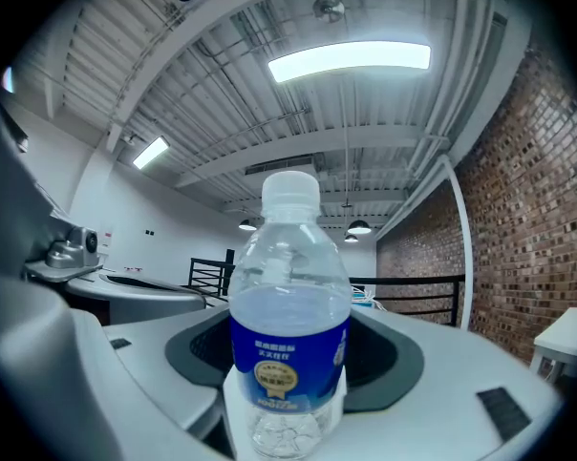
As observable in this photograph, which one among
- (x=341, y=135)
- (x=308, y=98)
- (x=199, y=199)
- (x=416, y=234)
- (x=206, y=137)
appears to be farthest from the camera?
(x=199, y=199)

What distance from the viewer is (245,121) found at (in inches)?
67.83

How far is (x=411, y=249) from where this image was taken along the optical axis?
2519 millimetres

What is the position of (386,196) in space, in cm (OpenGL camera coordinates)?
(224.4, 79.6, -288.9)

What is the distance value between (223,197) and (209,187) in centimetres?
57.3

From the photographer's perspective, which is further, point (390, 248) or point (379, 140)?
point (390, 248)

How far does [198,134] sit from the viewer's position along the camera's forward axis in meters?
1.884

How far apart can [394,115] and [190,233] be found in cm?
475.5

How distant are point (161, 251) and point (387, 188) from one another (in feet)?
17.779

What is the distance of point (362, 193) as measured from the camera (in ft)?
10.181

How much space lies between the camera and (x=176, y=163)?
8.306ft

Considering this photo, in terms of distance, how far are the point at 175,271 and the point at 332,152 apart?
4319 millimetres

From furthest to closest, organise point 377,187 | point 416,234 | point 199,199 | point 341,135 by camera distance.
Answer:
1. point 199,199
2. point 377,187
3. point 416,234
4. point 341,135

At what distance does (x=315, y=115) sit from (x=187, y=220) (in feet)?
12.138

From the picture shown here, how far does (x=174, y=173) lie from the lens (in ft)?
9.391

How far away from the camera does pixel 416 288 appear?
206.8 cm

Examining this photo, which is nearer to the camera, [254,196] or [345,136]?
[345,136]

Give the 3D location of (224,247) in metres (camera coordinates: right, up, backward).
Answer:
(-2.071, -0.558, -4.484)

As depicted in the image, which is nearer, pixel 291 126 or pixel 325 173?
pixel 291 126

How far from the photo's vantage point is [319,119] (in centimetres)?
162.5

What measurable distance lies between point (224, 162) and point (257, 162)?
0.733 metres

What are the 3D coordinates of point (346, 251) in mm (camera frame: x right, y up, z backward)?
(2054, -749, -4889)

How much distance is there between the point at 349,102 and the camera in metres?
1.315
